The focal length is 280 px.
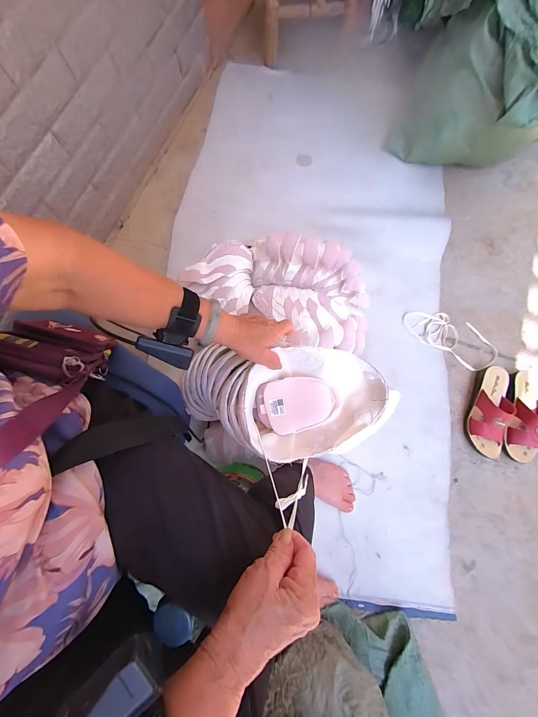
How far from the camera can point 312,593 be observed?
223mm

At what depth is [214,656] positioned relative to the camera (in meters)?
0.198

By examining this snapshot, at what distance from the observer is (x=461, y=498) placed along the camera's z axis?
67.1 centimetres

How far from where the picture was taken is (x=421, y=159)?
2.705 feet

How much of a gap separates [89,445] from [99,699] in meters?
0.166

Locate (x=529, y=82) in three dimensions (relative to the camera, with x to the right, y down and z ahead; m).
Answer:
(0.559, -0.592, 0.590)

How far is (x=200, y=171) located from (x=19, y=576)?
96.8 centimetres

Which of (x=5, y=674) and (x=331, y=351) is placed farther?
(x=331, y=351)

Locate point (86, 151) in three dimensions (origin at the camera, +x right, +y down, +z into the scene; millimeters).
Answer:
(-419, -475, 632)

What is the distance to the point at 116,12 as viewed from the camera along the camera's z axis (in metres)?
0.579

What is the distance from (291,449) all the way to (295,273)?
428mm

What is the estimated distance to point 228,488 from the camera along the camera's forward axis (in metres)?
0.337

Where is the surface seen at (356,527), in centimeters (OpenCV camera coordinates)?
(20.9, 40.4, 65.7)

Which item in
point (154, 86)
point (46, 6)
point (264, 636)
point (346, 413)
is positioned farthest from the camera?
point (154, 86)

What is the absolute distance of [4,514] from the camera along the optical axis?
16.4 centimetres

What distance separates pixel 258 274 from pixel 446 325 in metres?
0.532

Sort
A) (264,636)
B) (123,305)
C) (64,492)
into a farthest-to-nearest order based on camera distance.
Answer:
(123,305) → (64,492) → (264,636)

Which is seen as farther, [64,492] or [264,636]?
[64,492]

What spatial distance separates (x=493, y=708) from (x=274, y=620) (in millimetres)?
809

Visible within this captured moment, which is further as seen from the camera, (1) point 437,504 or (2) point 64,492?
(1) point 437,504

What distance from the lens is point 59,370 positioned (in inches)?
11.60

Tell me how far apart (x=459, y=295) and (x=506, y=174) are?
45.3cm

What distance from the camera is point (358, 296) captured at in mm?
654
